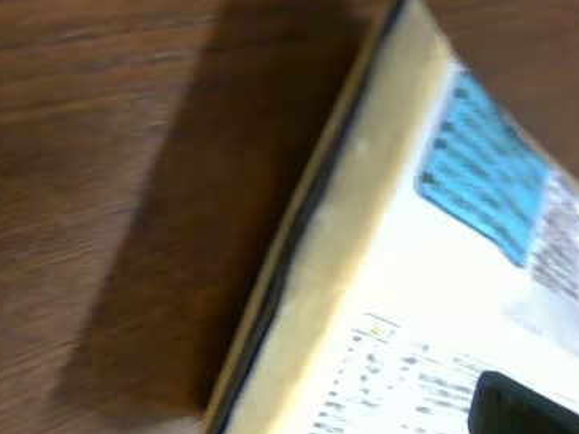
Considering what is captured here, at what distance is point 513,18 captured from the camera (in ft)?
0.620

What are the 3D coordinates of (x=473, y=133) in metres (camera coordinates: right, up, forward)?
(0.046, 0.021, 0.137)

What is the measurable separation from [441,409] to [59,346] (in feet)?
0.337

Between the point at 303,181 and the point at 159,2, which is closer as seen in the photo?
the point at 159,2

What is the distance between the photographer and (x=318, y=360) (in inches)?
4.71

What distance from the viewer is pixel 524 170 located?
15.7 centimetres

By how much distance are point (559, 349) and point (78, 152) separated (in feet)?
0.540

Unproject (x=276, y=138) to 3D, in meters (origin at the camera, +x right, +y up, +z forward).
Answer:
(-0.004, 0.021, 0.139)

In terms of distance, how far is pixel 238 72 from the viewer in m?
0.129

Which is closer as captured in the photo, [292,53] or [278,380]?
[278,380]

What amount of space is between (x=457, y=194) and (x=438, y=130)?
0.057 feet

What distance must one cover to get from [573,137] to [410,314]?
13.6 centimetres

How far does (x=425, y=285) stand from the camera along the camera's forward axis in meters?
0.134

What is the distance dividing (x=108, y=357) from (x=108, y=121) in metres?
0.057

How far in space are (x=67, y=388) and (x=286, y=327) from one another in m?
0.054

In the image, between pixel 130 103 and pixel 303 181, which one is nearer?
pixel 130 103

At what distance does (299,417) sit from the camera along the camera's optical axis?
120mm

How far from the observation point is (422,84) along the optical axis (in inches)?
5.04

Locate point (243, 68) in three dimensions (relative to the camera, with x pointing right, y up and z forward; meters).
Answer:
(-0.012, 0.037, 0.130)

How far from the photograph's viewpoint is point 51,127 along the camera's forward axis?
0.344 ft

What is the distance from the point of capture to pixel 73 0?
104 mm
